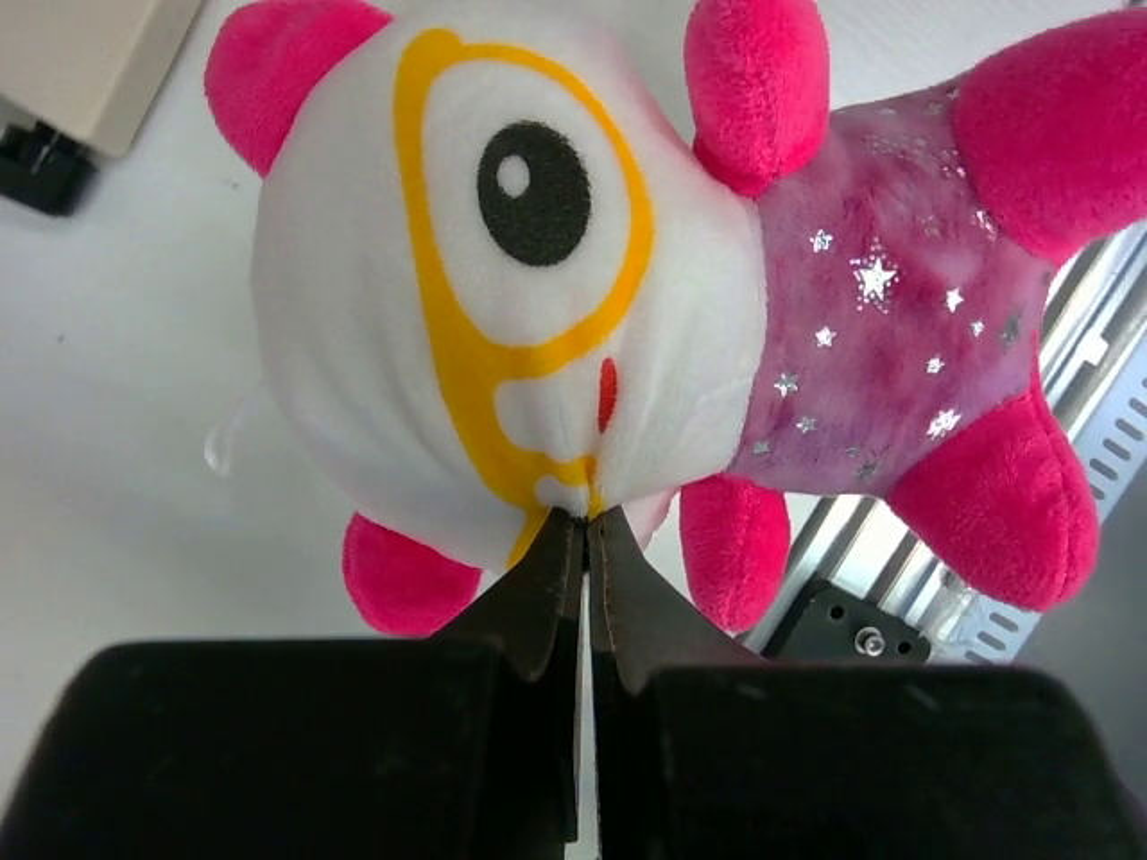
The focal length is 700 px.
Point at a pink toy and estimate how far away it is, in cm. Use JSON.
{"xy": [527, 309], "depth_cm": 11.3}
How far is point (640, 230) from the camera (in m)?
0.117
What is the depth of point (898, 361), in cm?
14.0
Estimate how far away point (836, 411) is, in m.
0.143
